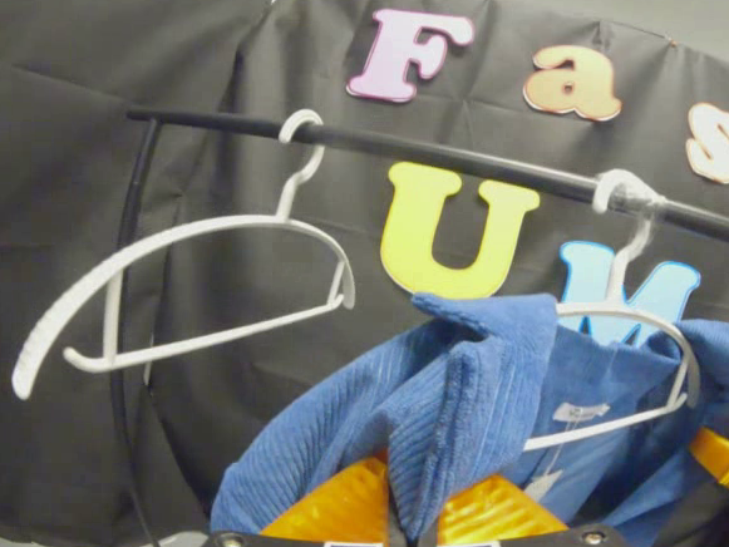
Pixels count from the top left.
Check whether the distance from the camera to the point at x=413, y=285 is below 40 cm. no
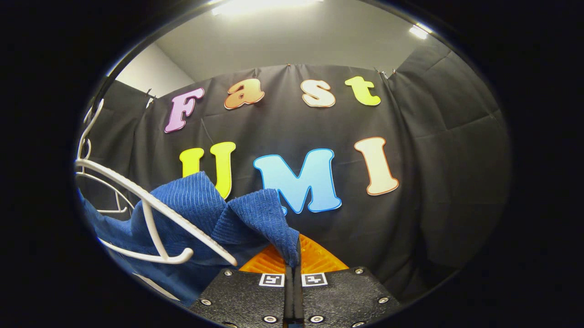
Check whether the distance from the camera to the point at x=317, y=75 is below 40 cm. no
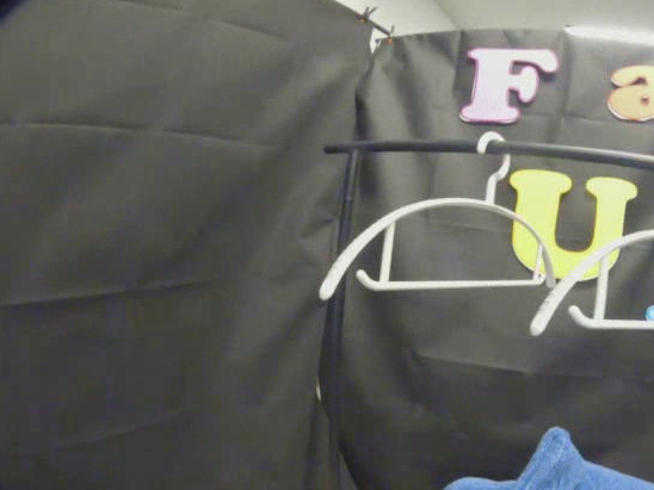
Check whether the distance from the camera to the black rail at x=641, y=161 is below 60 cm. yes
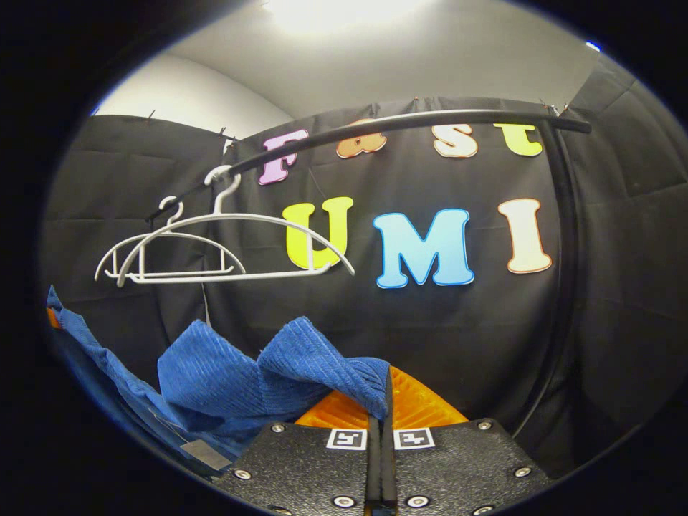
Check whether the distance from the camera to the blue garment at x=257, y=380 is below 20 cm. yes
